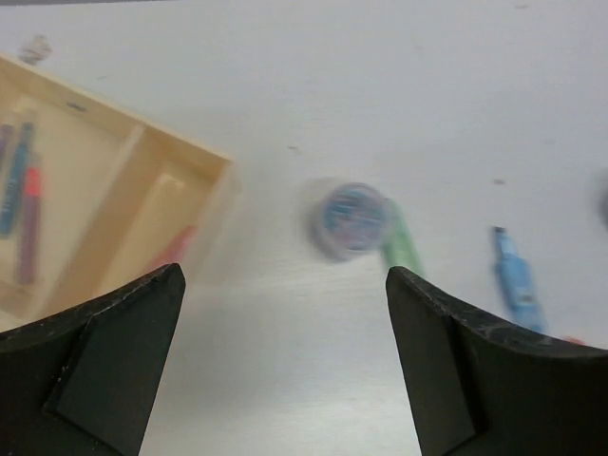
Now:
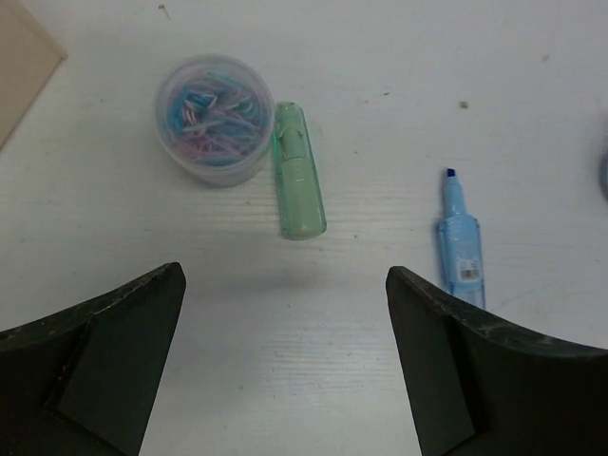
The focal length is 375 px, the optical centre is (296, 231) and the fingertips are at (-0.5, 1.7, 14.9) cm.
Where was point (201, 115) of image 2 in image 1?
[346, 219]
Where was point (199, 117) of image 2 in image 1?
[345, 220]
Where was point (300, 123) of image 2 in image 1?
[396, 211]
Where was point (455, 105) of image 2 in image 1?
[492, 183]
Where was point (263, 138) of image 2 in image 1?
[388, 229]
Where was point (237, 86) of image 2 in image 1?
[362, 197]
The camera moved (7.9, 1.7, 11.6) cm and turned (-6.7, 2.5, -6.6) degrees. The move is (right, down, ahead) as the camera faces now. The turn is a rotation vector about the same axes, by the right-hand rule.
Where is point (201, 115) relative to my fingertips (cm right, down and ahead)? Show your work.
Same point in image 1: (346, 219)
Lens distortion: small
Without the rotation = (346, 219) rotated by (6.7, -2.5, 6.6) degrees = (333, 180)
Parallax in x = 333 - 201 = 132 px
Pixels from centre = 333 - 296 = 37 px
Depth = (focal length × move right - pixels from centre × move ahead) / parallax = (375 × 7.9 - 37 × 11.6) / 132 = (2962.5 - 429.2) / 132 = 2533.3 / 132 = 19.2 cm
Right of the camera = (x - centre x) × depth / focal length = (201 - 296) × 19.2 / 375 = -4.9 cm
Down from the camera = (y - centre y) × depth / focal length = (115 - 231) × 19.2 / 375 = -5.9 cm
From the fingertips = (right, down, depth) - fingertips = (-4.9, -5.9, 19.2) - (-0.5, 1.7, 14.9) = (-4.4, -7.6, 4.3) cm
Between the fingers? no
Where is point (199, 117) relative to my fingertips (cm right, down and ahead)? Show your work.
Same point in image 1: (345, 220)
Lens distortion: small
Without the rotation = (345, 220) rotated by (6.7, -2.5, 6.6) degrees = (332, 181)
Parallax in x = 332 - 199 = 133 px
Pixels from centre = 332 - 296 = 36 px
Depth = (focal length × move right - pixels from centre × move ahead) / parallax = (375 × 7.9 - 36 × 11.6) / 133 = (2962.5 - 417.6) / 133 = 2544.9 / 133 = 19.1 cm
Right of the camera = (x - centre x) × depth / focal length = (199 - 296) × 19.1 / 375 = -4.9 cm
Down from the camera = (y - centre y) × depth / focal length = (117 - 231) × 19.1 / 375 = -5.8 cm
From the fingertips = (right, down, depth) - fingertips = (-4.9, -5.8, 19.1) - (-0.5, 1.7, 14.9) = (-4.4, -7.5, 4.2) cm
Between the fingers? no
